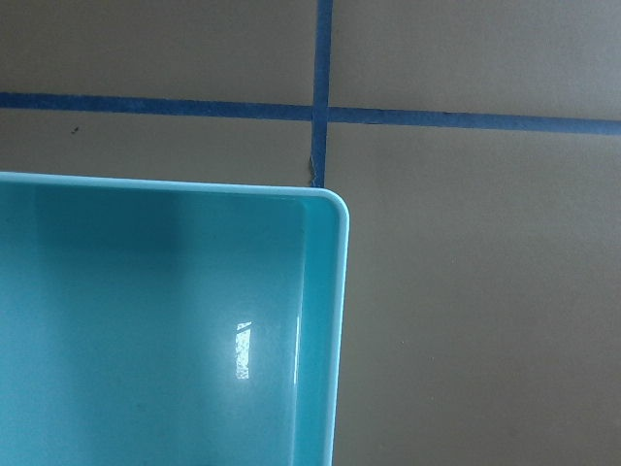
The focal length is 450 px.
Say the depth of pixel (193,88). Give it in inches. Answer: 11.8
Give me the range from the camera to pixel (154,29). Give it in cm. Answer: 29.2
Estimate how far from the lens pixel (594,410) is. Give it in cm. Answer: 35.7
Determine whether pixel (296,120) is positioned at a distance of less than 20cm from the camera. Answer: no
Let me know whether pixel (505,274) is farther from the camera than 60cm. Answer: no
